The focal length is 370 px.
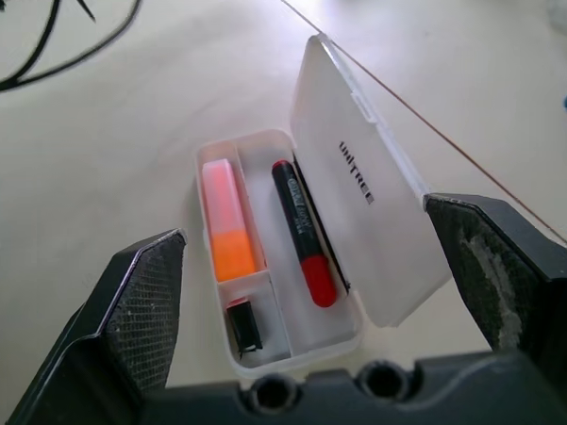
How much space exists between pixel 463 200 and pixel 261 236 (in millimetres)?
203

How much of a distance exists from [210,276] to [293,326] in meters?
0.07

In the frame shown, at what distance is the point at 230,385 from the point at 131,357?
0.077 feet

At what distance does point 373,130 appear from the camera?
0.20 m

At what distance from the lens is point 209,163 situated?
31.2cm

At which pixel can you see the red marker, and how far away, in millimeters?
(303, 232), 265 millimeters

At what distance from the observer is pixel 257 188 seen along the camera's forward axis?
30.2 centimetres

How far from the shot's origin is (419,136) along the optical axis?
34.8cm

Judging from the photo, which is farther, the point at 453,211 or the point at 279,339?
the point at 279,339

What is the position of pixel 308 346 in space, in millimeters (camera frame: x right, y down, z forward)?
(16, 84, 232)

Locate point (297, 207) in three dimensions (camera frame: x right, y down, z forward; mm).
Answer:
(10, -3, 278)

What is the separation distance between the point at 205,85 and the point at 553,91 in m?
0.36

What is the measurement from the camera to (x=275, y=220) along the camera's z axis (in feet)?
0.94

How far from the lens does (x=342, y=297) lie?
0.25 m

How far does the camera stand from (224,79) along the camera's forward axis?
0.40m

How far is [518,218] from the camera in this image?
2.91 inches

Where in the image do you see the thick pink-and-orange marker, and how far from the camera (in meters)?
[225, 222], 0.276 meters

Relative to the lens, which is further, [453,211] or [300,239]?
[300,239]

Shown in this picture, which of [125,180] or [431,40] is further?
[431,40]
